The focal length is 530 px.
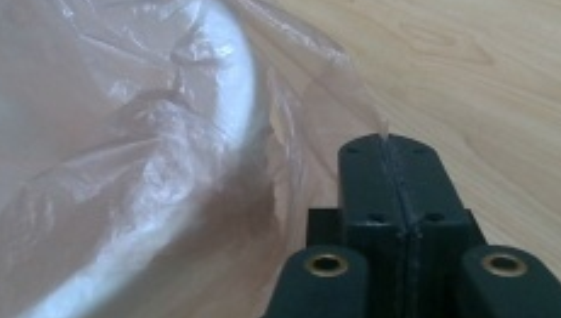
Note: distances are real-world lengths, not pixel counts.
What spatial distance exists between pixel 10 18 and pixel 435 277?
0.168 meters

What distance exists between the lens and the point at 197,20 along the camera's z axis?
17.1 centimetres

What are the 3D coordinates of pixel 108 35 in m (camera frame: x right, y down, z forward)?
(-0.056, -0.041, 0.179)

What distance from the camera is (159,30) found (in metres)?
0.176

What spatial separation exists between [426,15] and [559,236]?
0.500 ft

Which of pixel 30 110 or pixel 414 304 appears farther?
pixel 30 110

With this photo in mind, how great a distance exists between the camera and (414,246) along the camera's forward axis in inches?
3.11

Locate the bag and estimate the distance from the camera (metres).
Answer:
[66,98], 0.182 metres

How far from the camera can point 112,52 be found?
0.586 ft

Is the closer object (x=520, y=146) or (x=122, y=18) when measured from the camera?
(x=122, y=18)

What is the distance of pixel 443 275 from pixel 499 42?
0.235 meters

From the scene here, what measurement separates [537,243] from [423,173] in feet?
0.479

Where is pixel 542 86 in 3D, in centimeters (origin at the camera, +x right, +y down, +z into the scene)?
(13.3, -3.7, 25.3)

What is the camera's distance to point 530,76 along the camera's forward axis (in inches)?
10.20

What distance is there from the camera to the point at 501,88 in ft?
0.851

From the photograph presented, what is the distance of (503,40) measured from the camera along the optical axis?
0.277 metres

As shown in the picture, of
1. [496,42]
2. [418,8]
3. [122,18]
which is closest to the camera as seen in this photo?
[122,18]

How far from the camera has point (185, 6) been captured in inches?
6.83
